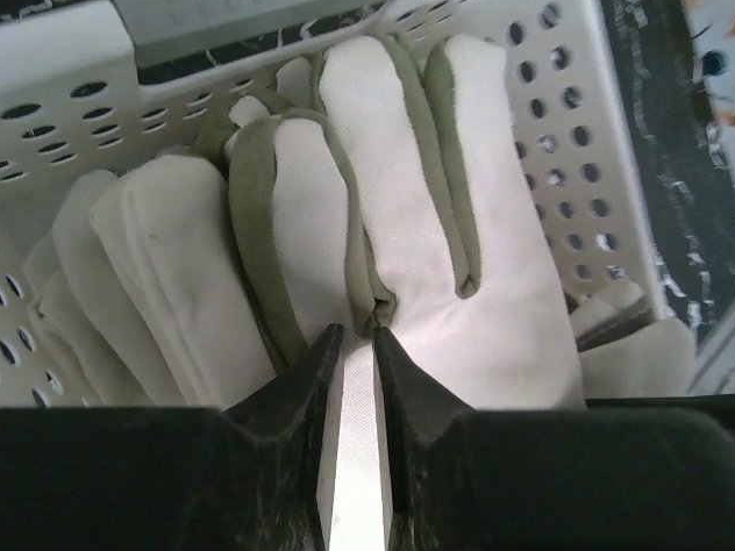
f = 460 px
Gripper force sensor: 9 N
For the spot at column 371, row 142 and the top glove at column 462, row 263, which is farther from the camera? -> The top glove at column 462, row 263 lies farther out.
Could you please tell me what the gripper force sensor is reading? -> The gripper force sensor is reading 9 N.
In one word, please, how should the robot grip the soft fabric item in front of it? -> Gently
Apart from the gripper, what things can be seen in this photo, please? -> There are white and olive-green fabric gloves in a white plastic basket with holes in its sides.
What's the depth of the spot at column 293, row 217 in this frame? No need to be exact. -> That's 12 centimeters.
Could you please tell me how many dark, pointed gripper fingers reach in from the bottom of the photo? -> Two gripper fingers
